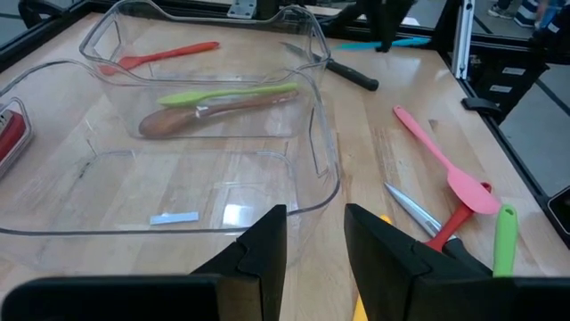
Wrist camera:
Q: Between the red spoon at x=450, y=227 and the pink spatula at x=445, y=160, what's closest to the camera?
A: red spoon
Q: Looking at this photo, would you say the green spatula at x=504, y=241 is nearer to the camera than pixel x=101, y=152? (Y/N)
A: Y
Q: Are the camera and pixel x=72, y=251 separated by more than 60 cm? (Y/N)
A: N
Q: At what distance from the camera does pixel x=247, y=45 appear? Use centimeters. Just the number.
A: 53.7
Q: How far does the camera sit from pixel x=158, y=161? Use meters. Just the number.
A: 0.325
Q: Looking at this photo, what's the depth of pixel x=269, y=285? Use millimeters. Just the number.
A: 67
